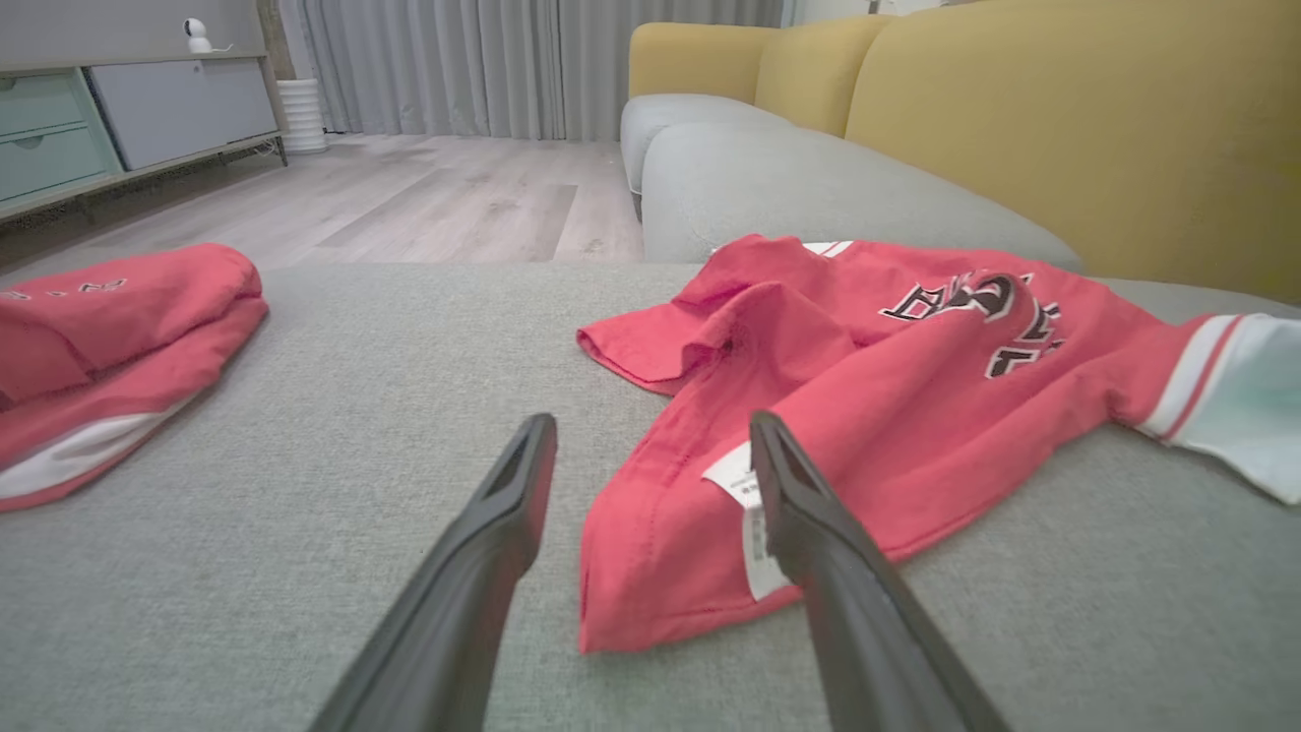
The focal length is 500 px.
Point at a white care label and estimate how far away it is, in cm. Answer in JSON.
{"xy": [729, 471], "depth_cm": 16.6}
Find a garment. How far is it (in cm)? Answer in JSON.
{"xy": [937, 362], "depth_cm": 21.8}
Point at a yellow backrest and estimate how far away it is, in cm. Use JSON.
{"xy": [1104, 110], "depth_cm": 66.0}
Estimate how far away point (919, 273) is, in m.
0.347
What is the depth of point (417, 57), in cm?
306.5
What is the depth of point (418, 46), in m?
3.038
